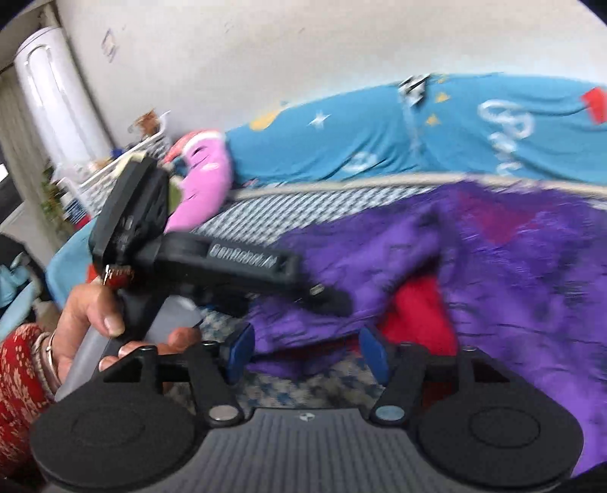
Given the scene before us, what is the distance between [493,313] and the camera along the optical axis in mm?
210

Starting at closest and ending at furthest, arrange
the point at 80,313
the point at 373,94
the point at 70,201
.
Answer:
the point at 80,313
the point at 373,94
the point at 70,201

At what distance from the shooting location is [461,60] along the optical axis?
350 mm

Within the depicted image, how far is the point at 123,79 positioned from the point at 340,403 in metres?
1.432

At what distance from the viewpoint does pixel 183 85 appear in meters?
0.747

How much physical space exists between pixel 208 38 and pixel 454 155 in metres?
0.714

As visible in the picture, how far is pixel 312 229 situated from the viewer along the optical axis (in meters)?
0.394

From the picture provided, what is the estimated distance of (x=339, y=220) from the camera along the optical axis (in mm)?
386

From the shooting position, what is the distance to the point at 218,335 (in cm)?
34.9

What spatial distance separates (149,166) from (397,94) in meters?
0.424

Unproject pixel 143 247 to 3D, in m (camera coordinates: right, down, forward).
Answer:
(-0.098, -0.010, 0.152)

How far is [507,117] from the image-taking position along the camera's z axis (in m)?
0.305

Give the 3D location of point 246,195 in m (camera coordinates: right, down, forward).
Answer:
(-0.148, -0.167, 0.674)

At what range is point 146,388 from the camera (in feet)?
0.197

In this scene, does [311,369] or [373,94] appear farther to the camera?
[373,94]

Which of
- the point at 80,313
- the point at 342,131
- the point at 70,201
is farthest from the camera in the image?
the point at 70,201

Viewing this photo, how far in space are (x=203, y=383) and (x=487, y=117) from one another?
1.554 feet

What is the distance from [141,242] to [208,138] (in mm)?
618

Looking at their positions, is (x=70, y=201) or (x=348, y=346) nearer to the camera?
(x=348, y=346)

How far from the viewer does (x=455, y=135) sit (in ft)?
1.227

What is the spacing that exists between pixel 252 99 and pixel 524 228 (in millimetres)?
702

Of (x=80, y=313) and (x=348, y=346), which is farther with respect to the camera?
(x=348, y=346)

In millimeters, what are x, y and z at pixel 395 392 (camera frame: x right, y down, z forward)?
(23, 33, 65)
